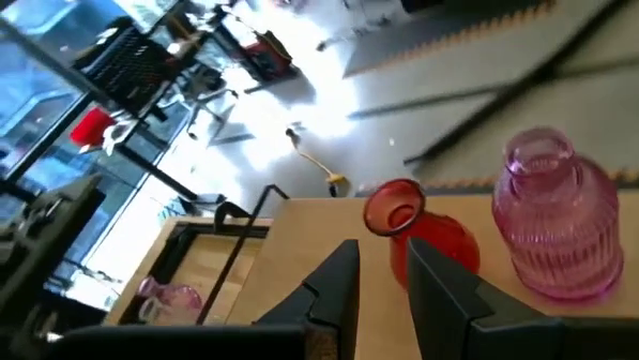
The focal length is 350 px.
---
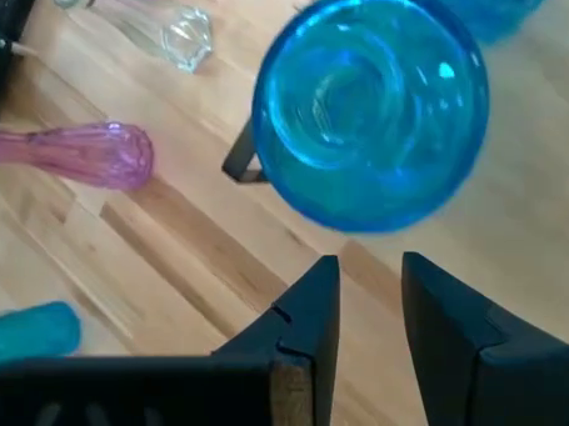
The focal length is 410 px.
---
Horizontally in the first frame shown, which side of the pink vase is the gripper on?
left
